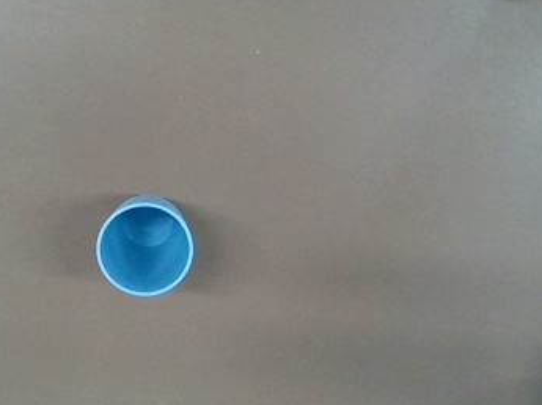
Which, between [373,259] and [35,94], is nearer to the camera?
[35,94]

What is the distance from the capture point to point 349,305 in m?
0.633

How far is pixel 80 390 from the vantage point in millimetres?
613

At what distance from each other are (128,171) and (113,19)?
14.3 cm

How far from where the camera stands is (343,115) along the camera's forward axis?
0.595 metres

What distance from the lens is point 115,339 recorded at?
608 mm

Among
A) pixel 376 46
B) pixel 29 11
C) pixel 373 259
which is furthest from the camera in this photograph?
pixel 373 259

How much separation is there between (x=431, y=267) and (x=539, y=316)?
0.420 feet

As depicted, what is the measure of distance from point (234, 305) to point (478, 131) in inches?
11.47

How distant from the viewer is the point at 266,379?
0.637 meters

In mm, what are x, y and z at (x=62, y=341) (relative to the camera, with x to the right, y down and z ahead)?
(-214, 143, 601)

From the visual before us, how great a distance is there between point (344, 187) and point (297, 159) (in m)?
0.055

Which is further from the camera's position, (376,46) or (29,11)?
(376,46)

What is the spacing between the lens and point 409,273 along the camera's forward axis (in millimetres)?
634

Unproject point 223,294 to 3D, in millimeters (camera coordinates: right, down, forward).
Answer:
(-49, 93, 614)

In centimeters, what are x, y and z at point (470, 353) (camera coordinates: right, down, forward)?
(20.5, 15.8, 66.0)

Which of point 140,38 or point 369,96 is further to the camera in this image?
point 369,96

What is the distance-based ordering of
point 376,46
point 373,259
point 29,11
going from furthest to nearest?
point 373,259 → point 376,46 → point 29,11

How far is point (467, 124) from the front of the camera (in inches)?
24.14

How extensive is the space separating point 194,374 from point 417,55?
38.4cm

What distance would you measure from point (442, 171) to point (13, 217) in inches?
16.62

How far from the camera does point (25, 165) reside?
563 mm

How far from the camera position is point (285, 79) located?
0.581 meters
